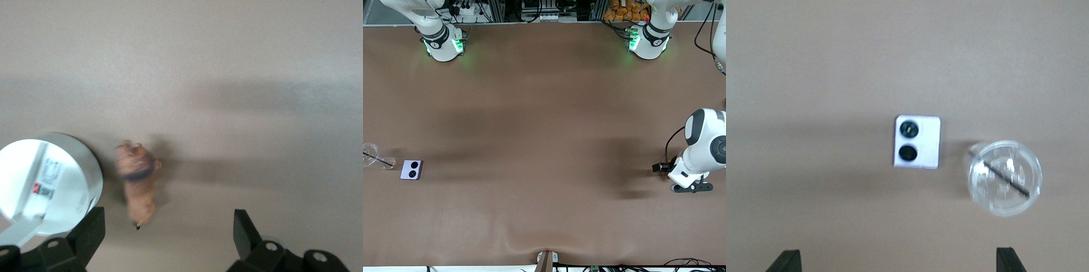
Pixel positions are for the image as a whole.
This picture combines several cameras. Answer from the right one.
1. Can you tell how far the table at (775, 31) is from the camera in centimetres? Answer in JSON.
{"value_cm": 54.7}
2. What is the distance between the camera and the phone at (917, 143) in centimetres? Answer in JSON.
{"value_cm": 56.2}
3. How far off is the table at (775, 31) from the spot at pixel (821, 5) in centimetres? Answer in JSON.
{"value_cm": 8.8}
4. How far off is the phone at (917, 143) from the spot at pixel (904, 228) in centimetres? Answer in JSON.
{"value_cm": 15.3}
